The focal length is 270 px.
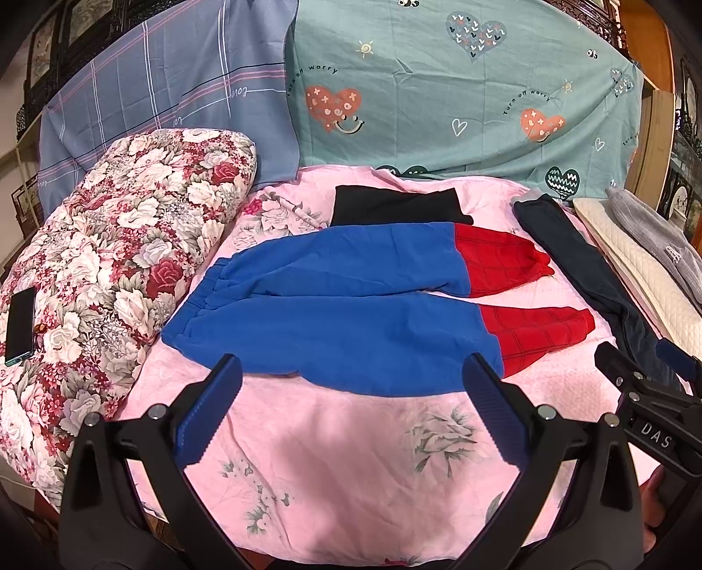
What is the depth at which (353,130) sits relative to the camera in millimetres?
627

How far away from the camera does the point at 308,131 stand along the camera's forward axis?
0.65 meters

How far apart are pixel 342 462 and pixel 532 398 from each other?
23.6cm

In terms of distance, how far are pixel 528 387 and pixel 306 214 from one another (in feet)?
1.67

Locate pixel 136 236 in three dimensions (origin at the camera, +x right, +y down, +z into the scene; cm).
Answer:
(-35.4, -7.1, 33.7)

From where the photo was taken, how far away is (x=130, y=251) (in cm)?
31.3

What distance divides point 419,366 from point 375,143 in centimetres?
57.9

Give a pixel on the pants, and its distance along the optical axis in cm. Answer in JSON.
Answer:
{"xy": [333, 315], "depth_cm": 34.8}

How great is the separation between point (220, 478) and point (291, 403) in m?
0.12

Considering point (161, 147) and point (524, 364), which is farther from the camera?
point (161, 147)

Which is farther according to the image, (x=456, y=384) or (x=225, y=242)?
(x=225, y=242)

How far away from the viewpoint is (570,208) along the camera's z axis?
598mm

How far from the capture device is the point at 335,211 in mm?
501

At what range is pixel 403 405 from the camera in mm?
262

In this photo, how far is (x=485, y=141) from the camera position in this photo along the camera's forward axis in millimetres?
576

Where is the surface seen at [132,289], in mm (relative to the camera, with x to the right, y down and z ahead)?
(-314, 14, 294)

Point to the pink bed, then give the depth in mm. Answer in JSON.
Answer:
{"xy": [351, 482], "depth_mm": 197}

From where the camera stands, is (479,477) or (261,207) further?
(261,207)

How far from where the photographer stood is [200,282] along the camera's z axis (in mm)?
382
